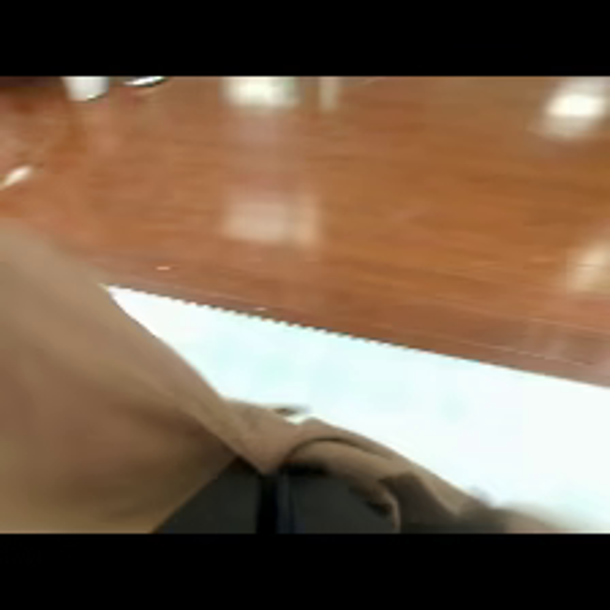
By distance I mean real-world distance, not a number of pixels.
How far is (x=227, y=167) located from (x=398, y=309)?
430 millimetres

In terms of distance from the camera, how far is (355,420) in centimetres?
76.0

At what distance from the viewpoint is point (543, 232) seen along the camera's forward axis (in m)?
0.92

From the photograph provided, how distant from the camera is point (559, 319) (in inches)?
32.35

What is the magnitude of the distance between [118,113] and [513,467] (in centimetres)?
97.9

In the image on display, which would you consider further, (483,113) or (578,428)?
(483,113)

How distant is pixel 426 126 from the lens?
1111 millimetres

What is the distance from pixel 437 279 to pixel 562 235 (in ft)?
0.67

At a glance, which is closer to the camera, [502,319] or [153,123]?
[502,319]

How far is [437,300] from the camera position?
0.86m

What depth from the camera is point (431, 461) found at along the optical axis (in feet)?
2.36

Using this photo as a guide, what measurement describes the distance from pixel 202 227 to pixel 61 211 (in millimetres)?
255

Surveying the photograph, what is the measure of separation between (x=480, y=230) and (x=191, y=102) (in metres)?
0.63

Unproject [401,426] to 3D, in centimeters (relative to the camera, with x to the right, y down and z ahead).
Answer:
(16.4, 10.4, 74.9)

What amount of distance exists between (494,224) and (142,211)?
1.838 ft

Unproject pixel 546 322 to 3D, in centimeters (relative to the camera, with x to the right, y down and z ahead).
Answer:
(36.9, -2.2, 82.1)

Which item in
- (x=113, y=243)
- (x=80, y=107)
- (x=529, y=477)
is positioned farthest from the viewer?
(x=80, y=107)

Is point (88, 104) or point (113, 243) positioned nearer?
point (113, 243)

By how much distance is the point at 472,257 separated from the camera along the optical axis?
2.980 feet

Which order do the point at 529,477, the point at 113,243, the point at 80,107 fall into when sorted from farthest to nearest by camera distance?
1. the point at 80,107
2. the point at 113,243
3. the point at 529,477

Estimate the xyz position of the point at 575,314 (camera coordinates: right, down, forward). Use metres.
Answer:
(0.410, -0.033, 0.825)

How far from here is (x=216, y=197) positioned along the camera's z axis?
1047 mm

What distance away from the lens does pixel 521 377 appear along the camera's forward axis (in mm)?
773
